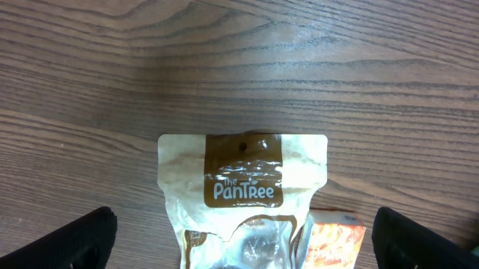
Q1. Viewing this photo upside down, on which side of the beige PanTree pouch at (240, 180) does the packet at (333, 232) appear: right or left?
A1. left

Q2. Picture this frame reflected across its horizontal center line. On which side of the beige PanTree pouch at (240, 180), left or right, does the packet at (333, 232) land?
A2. right

